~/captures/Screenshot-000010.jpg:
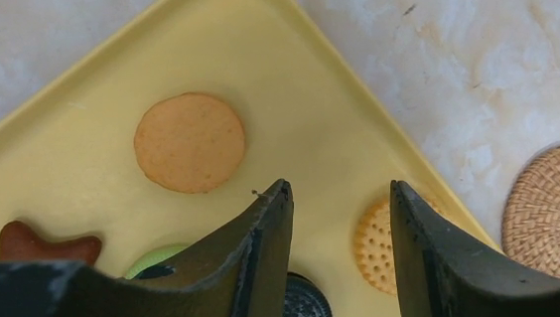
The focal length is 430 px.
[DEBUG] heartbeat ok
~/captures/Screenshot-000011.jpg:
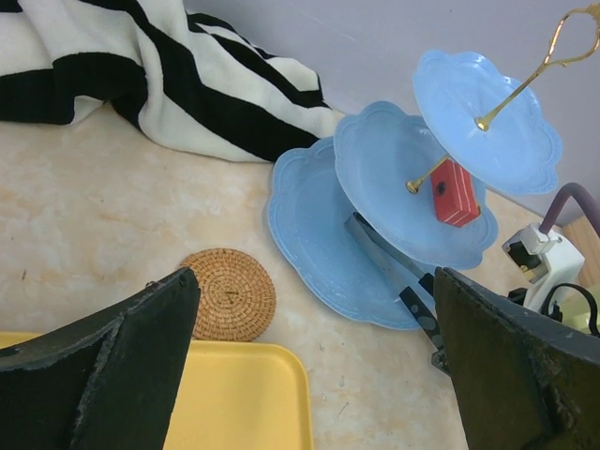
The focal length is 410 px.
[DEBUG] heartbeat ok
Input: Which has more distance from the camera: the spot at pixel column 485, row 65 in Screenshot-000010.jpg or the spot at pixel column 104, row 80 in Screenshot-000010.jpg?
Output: Looks like the spot at pixel column 485, row 65 in Screenshot-000010.jpg.
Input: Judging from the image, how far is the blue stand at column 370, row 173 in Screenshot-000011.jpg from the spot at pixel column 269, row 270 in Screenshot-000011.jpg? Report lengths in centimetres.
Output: 14.2 centimetres or so.
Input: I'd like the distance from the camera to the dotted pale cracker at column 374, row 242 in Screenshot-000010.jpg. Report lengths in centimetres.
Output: 20.3 centimetres or so.
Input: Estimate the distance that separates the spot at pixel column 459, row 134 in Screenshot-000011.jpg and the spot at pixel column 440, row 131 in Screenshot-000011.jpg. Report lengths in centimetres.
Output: About 2.2 centimetres.
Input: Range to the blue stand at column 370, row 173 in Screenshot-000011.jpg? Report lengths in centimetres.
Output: I'd say 40.3 centimetres.
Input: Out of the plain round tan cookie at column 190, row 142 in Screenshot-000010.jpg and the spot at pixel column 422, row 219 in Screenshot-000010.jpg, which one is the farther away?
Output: The plain round tan cookie at column 190, row 142 in Screenshot-000010.jpg is more distant.
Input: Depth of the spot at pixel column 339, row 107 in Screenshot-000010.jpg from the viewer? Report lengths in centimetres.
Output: 20.6 centimetres.
